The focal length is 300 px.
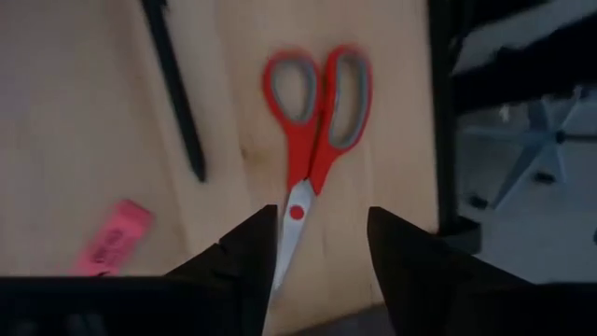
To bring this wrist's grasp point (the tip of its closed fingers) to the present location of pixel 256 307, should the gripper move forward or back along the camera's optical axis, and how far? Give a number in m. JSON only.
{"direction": "back", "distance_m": 0.034}

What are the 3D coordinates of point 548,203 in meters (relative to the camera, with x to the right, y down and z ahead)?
(1.205, 0.156, 1.449)

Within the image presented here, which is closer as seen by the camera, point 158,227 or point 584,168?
point 158,227

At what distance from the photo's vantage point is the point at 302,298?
0.235 m

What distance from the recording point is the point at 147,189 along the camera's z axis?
0.191 m

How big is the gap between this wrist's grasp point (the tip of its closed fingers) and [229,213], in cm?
11.6

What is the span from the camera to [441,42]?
9.27 inches

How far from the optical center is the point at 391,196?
0.245 metres

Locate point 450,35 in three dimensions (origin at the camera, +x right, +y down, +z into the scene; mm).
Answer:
(118, -106, 236)

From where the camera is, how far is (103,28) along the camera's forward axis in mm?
171

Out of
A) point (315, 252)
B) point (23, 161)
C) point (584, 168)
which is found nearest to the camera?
point (23, 161)

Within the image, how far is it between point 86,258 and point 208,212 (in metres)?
0.078

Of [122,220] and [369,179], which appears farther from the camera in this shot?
[369,179]

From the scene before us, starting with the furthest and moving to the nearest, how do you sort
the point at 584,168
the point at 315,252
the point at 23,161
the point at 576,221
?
the point at 576,221, the point at 584,168, the point at 315,252, the point at 23,161

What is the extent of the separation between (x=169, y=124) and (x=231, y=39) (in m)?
0.067

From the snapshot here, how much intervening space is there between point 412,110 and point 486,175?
1.286 metres

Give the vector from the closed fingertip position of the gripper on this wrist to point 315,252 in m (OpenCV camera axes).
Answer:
(0.002, 0.044, 0.123)

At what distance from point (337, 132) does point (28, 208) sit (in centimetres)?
19.7

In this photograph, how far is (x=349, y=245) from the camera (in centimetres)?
24.1

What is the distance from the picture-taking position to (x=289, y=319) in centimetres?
23.5

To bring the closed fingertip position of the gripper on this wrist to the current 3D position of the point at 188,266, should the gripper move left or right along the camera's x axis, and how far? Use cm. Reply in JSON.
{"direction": "left", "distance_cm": 3.4}

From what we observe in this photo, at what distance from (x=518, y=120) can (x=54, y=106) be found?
1.473 m

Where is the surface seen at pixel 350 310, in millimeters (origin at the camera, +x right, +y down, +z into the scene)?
(41, 116, 249)

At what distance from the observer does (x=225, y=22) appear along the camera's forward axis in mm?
189

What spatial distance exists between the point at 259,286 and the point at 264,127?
0.466 feet

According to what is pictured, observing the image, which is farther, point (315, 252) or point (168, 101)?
point (315, 252)

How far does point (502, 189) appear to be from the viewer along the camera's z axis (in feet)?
4.256
